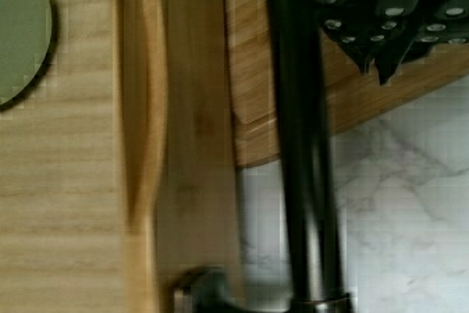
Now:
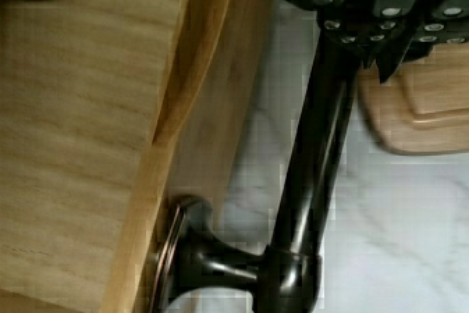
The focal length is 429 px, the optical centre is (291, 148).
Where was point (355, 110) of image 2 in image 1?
hidden
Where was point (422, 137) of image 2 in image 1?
[255, 145]
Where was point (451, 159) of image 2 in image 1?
hidden
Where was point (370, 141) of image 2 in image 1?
hidden
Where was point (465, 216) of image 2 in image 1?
hidden
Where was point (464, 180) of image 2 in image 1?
hidden
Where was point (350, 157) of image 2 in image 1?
hidden
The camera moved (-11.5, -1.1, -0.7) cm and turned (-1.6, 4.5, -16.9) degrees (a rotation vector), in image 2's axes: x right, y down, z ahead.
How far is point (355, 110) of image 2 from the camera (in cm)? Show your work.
Match in image 1: hidden, so can't triangulate
Depth ≈ 27.4 cm
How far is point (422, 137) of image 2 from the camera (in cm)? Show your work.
Match in image 1: (255, 145)
Lens distortion: small
With the camera's turn undone = (255, 145) rotated by (1.6, -4.5, 16.9) degrees = (225, 118)
Disparity in x = 225 - 422 = -197 px
Pixels from centre = 225 - 291 = -66 px
Depth = (focal length × move right - pixels from centre × move ahead) / disparity = (429 × (-11.5) - (-66) × (-0.7)) / (-197) = (-4933.5 - 46.2) / (-197) = -4979.7 / (-197) = 25.3 cm
